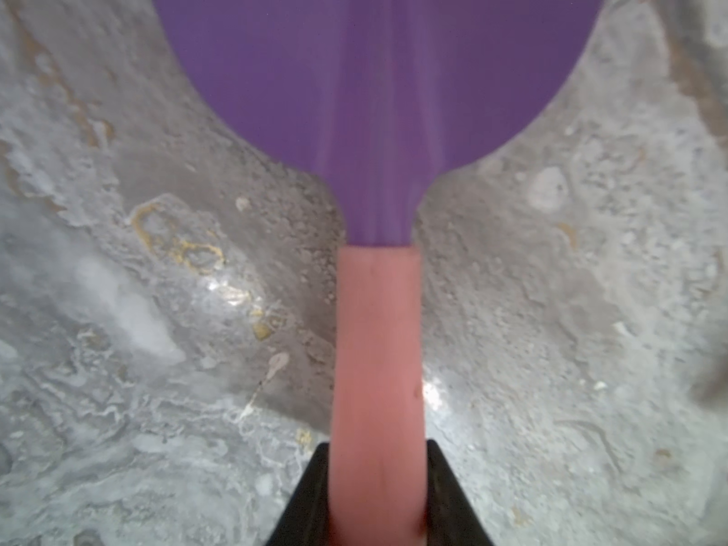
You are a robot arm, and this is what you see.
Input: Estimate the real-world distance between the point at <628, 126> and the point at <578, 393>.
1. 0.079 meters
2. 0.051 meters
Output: 1
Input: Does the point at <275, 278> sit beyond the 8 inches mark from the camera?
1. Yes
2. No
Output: 2
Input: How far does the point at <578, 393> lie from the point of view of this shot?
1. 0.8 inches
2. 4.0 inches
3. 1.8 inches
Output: 2
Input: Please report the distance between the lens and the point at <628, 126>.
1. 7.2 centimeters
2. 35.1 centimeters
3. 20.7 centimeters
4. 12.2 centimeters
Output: 1
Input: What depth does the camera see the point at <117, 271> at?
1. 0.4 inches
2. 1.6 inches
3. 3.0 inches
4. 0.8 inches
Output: 3
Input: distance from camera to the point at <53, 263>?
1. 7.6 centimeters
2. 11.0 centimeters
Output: 1
